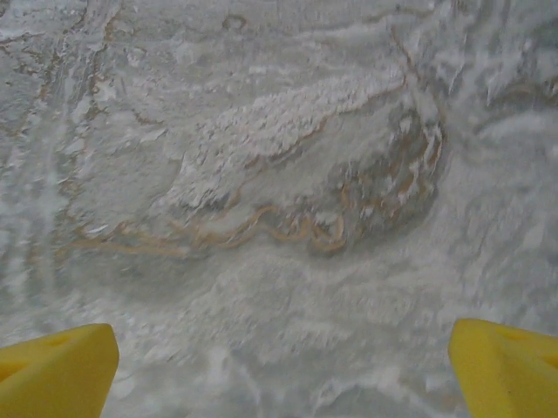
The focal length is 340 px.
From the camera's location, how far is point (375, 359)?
0.544 ft

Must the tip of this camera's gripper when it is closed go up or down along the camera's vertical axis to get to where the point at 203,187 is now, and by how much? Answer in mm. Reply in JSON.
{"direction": "up", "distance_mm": 47}

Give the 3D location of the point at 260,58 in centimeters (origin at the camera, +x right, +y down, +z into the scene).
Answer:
(-1.2, -8.9, 20.1)

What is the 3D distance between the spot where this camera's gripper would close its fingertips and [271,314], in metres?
0.078

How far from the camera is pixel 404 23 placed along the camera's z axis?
0.206 meters

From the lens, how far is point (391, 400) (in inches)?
6.37

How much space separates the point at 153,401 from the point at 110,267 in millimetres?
68

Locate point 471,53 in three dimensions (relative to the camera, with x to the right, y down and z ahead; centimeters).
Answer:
(11.5, -9.4, 20.4)

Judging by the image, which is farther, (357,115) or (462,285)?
(357,115)

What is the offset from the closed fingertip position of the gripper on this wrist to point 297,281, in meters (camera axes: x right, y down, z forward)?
(0.008, 0.001, 0.080)

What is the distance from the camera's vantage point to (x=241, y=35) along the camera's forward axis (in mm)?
204

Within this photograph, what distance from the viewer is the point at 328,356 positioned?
0.165 metres

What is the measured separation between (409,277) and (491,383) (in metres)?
0.100

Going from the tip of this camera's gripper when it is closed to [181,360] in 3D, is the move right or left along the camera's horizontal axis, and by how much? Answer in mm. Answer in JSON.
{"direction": "left", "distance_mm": 49}

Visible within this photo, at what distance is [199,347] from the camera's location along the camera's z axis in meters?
0.165

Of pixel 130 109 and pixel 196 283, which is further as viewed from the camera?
pixel 130 109

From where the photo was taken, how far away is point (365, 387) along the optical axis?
16.3cm

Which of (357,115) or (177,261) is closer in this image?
(177,261)

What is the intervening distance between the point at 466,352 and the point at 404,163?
12.1 centimetres

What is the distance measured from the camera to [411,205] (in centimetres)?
18.4

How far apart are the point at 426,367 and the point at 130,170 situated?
0.183m

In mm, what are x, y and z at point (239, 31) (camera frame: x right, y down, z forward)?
(-25, -108, 205)

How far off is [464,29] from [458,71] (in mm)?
30

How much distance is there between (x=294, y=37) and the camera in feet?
0.668

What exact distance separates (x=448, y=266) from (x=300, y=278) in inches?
3.06
